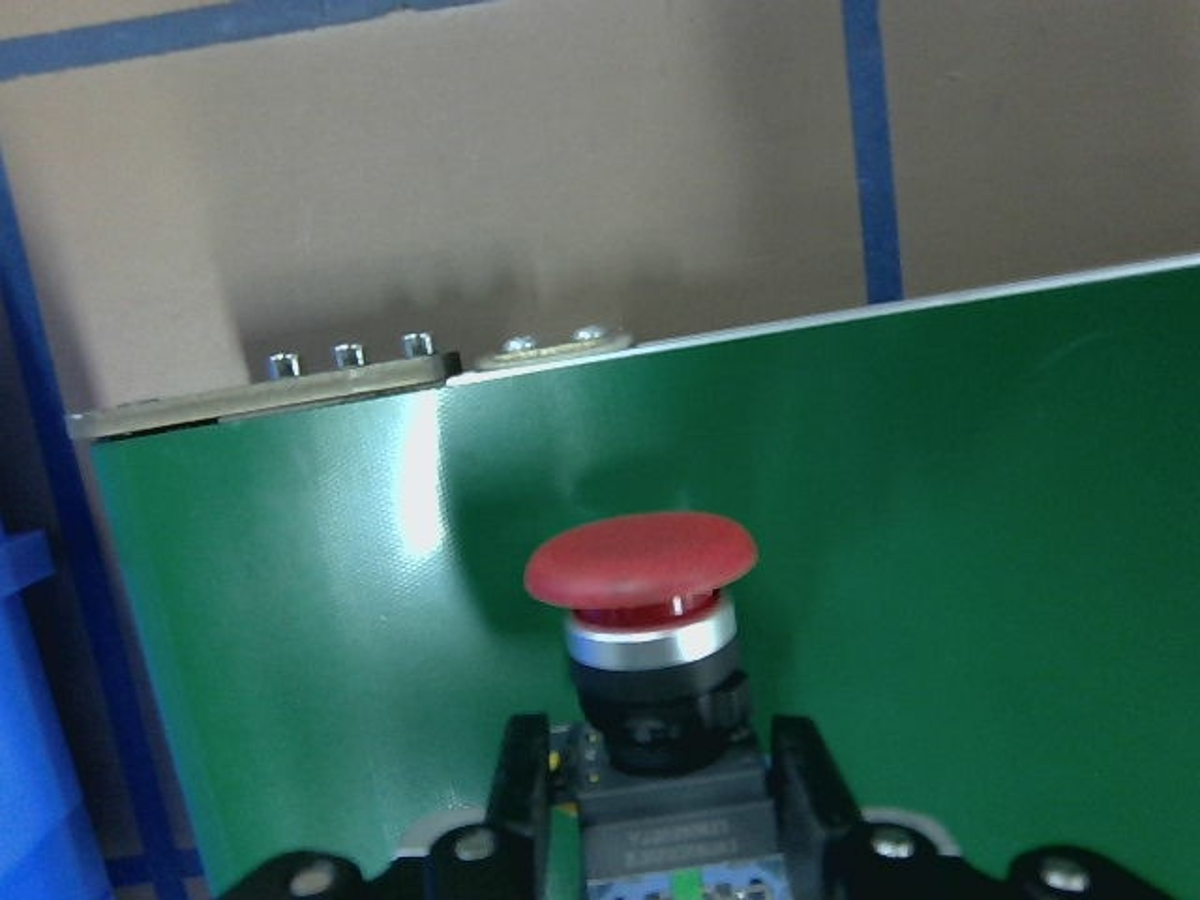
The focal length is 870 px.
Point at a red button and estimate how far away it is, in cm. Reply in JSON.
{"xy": [651, 557], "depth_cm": 14.0}
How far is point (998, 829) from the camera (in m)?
0.195
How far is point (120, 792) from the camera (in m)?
0.269
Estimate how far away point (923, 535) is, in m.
0.185
